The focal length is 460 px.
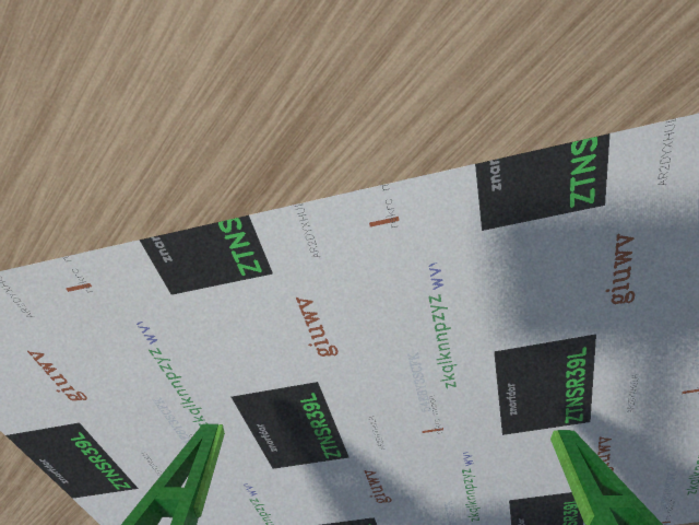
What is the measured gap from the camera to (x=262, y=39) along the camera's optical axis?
10.6 centimetres

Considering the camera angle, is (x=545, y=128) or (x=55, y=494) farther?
(x=55, y=494)

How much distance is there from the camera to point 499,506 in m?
0.217

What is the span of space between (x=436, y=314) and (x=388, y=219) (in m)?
0.039

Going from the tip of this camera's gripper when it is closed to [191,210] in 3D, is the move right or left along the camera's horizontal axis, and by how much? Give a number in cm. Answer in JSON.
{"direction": "left", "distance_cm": 5.6}

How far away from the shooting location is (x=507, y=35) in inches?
4.15

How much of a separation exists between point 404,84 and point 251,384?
11.6 cm

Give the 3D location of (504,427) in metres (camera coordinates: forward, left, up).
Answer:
(0.184, -0.061, -0.065)

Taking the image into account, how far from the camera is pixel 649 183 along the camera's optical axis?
0.411ft

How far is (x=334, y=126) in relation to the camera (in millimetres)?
117

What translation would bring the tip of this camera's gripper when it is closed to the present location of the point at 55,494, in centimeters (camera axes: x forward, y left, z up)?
(7.0, 14.6, -5.4)

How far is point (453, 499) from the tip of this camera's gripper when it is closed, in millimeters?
98

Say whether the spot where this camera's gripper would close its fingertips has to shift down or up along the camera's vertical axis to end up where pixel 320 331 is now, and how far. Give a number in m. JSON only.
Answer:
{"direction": "up", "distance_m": 0.028}

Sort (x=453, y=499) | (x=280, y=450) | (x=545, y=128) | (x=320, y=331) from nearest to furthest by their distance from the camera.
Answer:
(x=545, y=128) < (x=320, y=331) < (x=280, y=450) < (x=453, y=499)

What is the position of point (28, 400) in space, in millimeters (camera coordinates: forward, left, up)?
(175, 121, -52)

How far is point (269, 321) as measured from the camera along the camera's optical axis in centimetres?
15.3

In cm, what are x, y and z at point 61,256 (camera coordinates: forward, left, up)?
(13.9, 8.6, 0.2)

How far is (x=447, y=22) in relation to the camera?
104 mm

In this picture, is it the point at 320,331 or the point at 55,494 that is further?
the point at 55,494

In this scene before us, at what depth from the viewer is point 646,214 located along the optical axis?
0.429 feet

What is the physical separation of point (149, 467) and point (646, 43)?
227mm

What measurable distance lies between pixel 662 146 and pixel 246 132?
0.107 metres

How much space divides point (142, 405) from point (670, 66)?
19.6 cm

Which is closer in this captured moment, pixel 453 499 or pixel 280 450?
pixel 280 450

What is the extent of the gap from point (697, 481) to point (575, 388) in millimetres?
93

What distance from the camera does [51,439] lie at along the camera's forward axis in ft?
0.617

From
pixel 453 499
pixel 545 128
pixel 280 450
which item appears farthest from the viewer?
pixel 453 499
